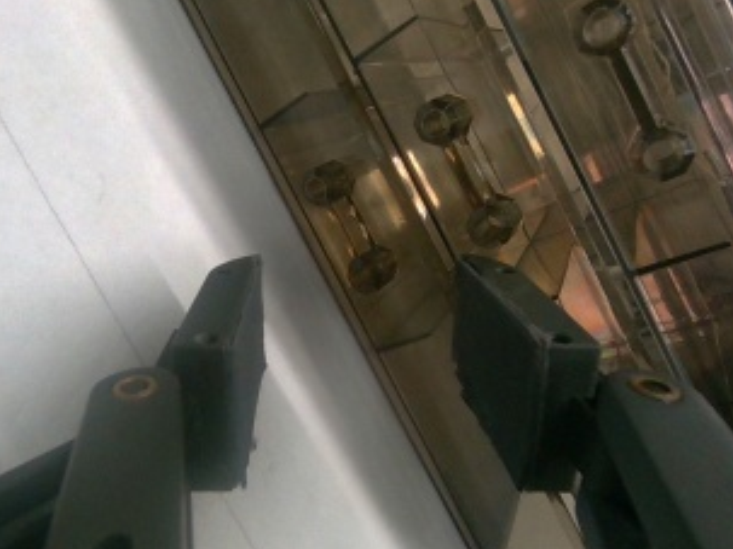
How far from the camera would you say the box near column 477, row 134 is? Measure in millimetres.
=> ~119 millimetres.
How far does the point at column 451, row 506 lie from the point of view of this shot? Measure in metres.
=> ~0.161 metres.
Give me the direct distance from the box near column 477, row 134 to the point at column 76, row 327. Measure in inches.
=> ~3.6 inches.
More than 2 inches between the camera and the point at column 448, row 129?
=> Yes.
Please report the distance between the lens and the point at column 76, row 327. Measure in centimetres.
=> ~9.0 centimetres.
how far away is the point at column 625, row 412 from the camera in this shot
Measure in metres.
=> ~0.067 metres.
